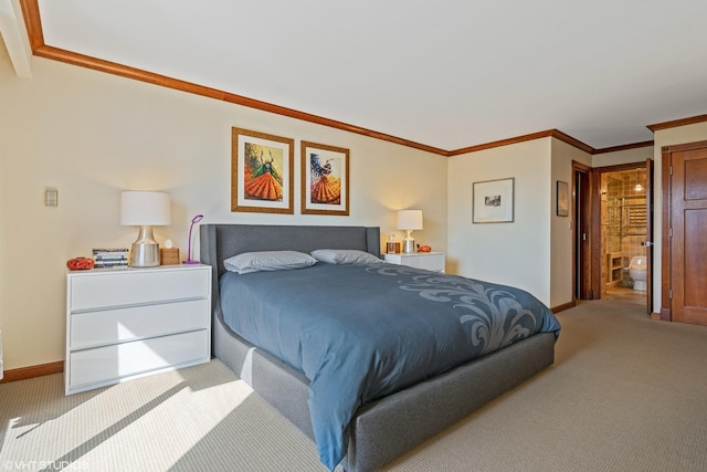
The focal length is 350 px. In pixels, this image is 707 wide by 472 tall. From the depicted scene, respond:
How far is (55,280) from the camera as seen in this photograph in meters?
2.56

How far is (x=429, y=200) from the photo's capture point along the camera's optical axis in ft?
17.5

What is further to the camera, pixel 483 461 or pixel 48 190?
pixel 48 190

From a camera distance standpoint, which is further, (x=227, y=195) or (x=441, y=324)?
(x=227, y=195)

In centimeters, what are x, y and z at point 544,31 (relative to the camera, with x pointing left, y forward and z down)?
(-121, 224, -130)

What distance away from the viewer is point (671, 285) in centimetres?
415

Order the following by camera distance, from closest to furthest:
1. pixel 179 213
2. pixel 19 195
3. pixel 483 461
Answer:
pixel 483 461, pixel 19 195, pixel 179 213

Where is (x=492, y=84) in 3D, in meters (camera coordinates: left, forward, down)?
(-1.19, 3.05, -1.30)

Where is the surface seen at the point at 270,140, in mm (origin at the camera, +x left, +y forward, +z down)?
(858, 3641, -978)

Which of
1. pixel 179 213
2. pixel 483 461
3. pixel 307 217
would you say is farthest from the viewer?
pixel 307 217

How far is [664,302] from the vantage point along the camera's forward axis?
4195 mm

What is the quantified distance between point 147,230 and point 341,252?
5.61ft

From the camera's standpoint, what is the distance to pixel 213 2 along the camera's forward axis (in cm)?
199

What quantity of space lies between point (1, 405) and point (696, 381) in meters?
4.46

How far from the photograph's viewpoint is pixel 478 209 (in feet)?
17.1

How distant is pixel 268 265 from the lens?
2996 mm

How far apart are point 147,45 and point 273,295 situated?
1952 millimetres

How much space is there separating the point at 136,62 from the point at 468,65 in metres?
2.54

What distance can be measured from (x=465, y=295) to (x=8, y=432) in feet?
8.50

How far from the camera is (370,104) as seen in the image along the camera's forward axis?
3586mm

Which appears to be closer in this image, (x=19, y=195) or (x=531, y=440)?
(x=531, y=440)

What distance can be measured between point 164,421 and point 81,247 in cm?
154

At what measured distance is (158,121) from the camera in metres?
2.98
